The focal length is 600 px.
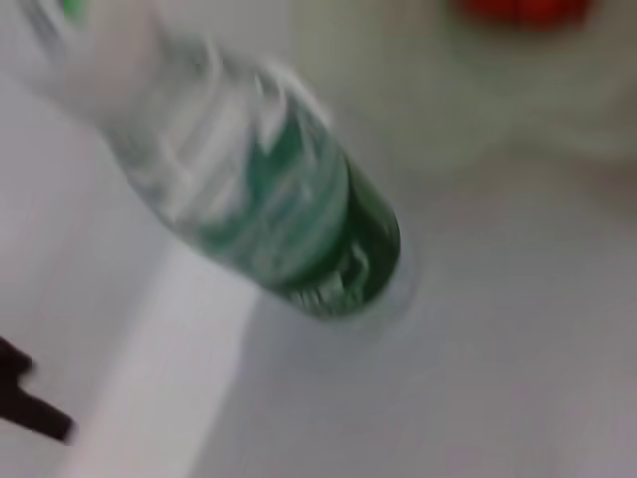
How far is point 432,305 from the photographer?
0.267 m

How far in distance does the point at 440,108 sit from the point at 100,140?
23.4 centimetres

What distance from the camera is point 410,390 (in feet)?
0.854

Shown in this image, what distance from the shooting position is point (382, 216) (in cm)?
23.5

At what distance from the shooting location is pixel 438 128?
28.9 centimetres

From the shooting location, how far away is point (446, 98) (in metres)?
0.289

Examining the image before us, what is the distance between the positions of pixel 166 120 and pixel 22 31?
0.038 metres

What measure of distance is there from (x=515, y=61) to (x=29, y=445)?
1.082ft

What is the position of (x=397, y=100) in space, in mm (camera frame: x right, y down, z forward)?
(36, -70, 301)

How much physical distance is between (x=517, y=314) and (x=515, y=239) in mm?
32

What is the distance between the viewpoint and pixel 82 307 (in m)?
0.362

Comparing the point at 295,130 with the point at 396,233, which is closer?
the point at 295,130

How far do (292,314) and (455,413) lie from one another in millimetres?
92

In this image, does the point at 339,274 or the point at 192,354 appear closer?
the point at 339,274

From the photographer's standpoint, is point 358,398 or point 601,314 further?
point 358,398

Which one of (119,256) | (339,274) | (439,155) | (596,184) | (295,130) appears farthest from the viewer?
(119,256)

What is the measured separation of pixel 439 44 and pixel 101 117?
0.626 feet

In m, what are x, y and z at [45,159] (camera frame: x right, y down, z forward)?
(-0.194, -0.056, 0.423)

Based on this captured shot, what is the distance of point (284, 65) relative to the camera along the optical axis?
0.346 meters

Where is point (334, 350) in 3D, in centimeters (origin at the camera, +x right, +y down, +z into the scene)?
(0.5, 5.1, 28.1)

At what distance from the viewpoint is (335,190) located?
0.198 meters

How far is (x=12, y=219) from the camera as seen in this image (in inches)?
16.49

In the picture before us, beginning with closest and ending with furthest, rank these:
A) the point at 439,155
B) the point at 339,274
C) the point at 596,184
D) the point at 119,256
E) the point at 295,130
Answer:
the point at 295,130, the point at 339,274, the point at 596,184, the point at 439,155, the point at 119,256
